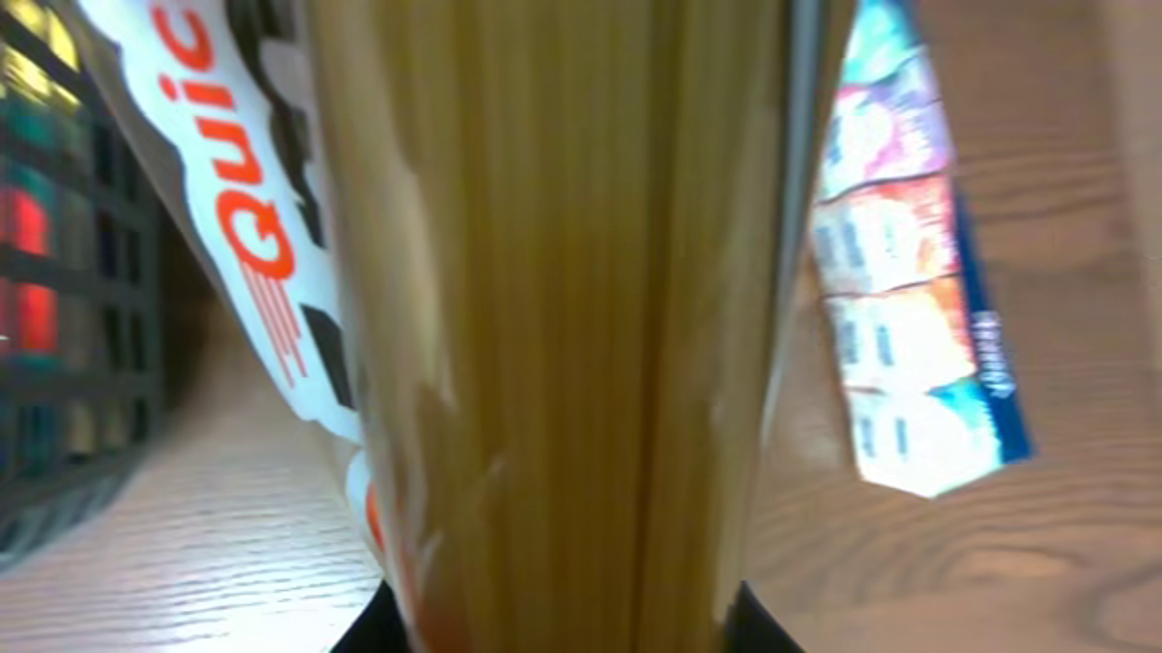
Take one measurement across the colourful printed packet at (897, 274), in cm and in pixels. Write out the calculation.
Actual size ≈ 22.3 cm
Endpoints: (844, 67), (953, 489)
Size in the image = √((953 - 844)² + (489 - 67)²) = 436 px
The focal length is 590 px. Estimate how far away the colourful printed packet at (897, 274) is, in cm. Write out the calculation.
Depth = focal length × actual size / size in the image = 590 × 22.3 / 436 = 30.2 cm
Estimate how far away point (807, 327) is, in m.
0.349
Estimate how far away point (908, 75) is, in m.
0.304
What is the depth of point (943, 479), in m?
0.295
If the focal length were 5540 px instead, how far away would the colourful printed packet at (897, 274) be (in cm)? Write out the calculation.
Depth = focal length × actual size / size in the image = 5540 × 22.3 / 436 = 283.4 cm
